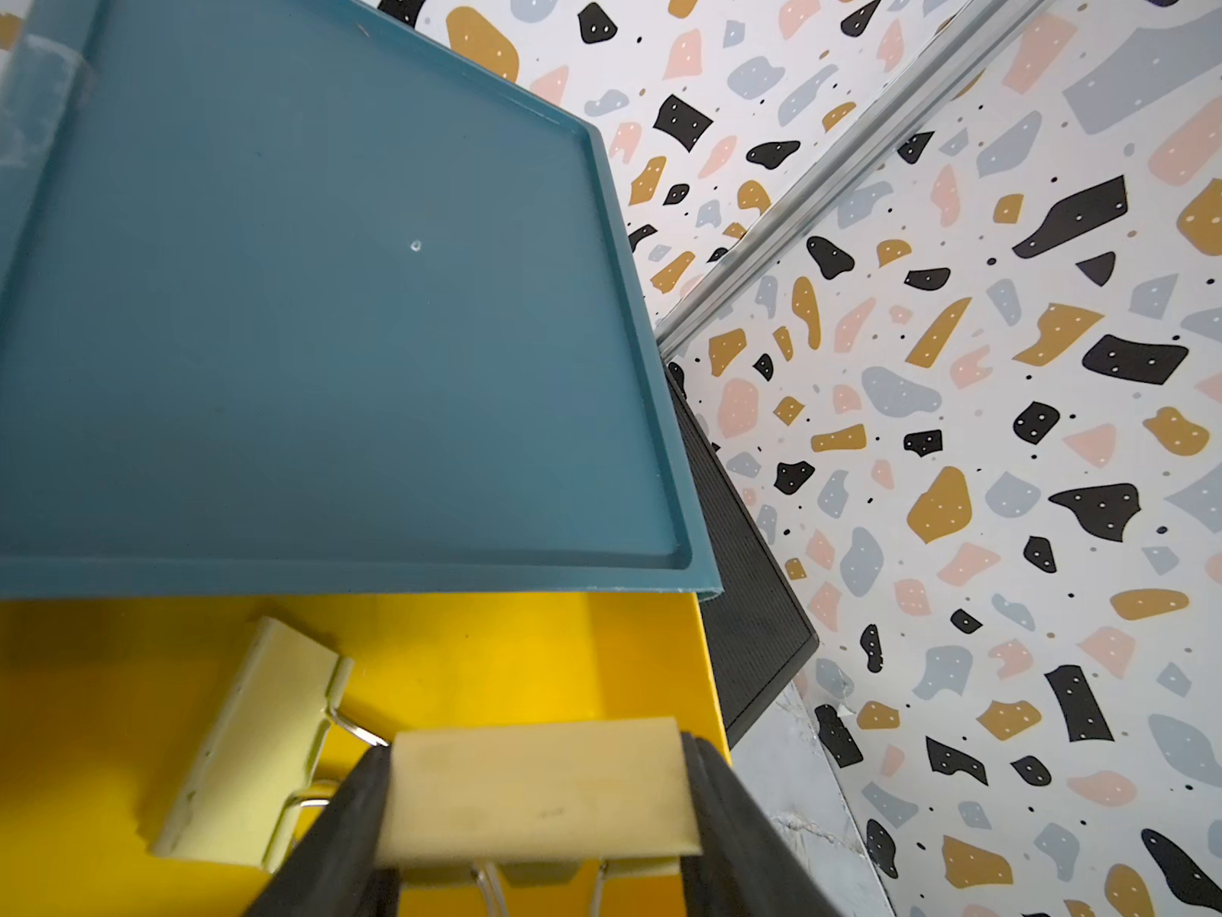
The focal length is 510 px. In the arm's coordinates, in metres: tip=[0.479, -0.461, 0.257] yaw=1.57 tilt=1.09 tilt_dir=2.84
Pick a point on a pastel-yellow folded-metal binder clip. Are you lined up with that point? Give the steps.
Pastel-yellow folded-metal binder clip: at (527, 777)
Spot straight below the gripper: (539, 768)
Error right in the picture ≈ -0.011 m
Error up in the picture ≈ -0.002 m
Picture right, in the arm's axes = (cos(yaw), sin(yaw)) = (cos(1.57), sin(1.57)) = (0.001, 1.000)
Picture up, in the arm's axes = (-sin(yaw), cos(yaw)) = (-1.000, 0.001)
Move = error right × picture right + error up × picture up = -0.011 × (0.001, 1.000) + (-0.002) × (-1.000, 0.001) = (0.002, -0.011) m
Goal = tip + move = (0.479, -0.461) + (0.002, -0.011) = (0.481, -0.472) m
Distance to move = √(0.002² + (-0.011)²) = 0.011 m
Lined up (within 0.02 m)? 0.011 < 0.02, so yes
